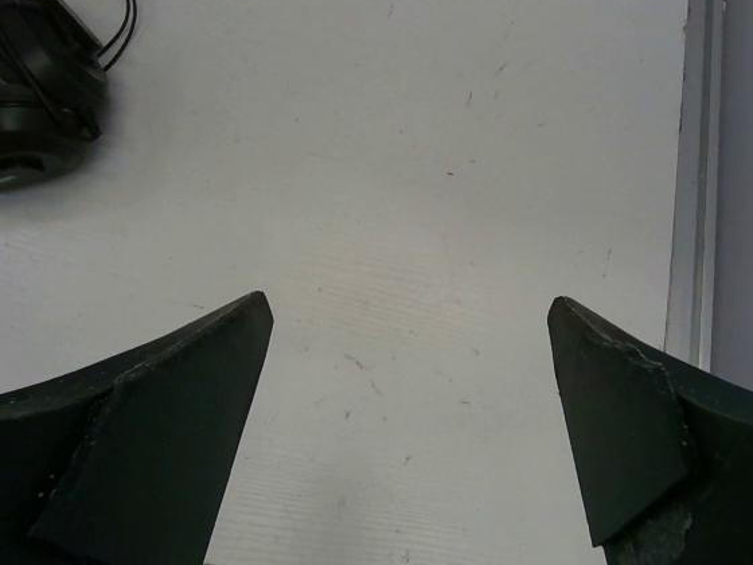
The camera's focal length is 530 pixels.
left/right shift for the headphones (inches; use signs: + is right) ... -9
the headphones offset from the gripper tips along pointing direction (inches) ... 8
